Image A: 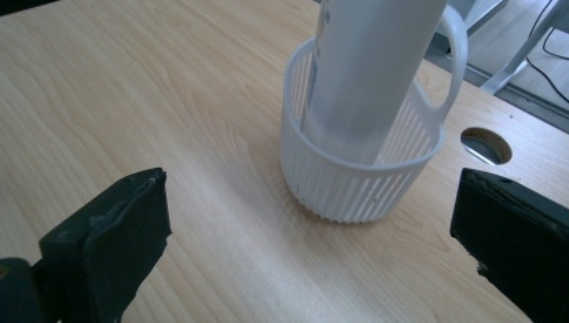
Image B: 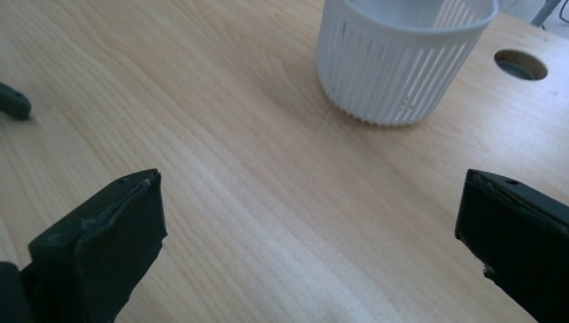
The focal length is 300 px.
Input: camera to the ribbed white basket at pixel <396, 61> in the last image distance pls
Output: 18.5cm
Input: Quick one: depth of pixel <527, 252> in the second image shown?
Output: 6.7cm
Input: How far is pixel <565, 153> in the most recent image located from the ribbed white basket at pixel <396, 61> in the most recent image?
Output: 17.2cm
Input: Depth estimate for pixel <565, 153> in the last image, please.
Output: 23.8cm
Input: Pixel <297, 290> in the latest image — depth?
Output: 17.4cm
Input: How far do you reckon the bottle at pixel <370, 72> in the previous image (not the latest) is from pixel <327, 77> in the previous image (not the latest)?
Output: 2.5cm
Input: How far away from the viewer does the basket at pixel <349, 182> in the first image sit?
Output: 18.1cm
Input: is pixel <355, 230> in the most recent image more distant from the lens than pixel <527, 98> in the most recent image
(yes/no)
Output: No
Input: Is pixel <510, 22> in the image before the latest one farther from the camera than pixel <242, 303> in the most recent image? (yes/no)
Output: Yes
